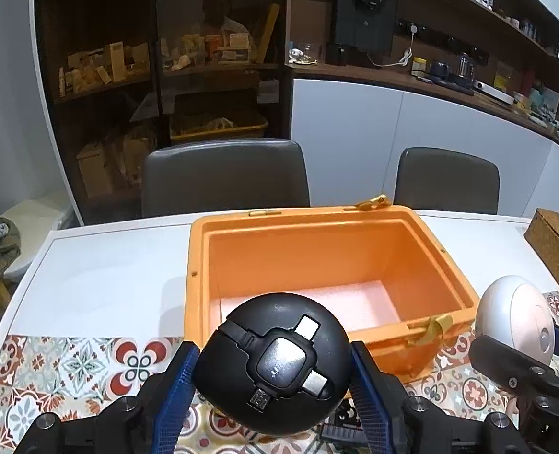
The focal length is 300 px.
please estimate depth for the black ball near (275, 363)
It's roughly 3.5 inches from the lens.
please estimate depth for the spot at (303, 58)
It's roughly 37.1 inches from the lens.
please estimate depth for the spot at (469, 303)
It's roughly 10.2 inches from the lens.
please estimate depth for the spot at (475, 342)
It's roughly 4.8 inches from the lens.
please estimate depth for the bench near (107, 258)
It's roughly 19.5 inches from the lens.
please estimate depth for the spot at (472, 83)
It's roughly 44.4 inches from the lens.
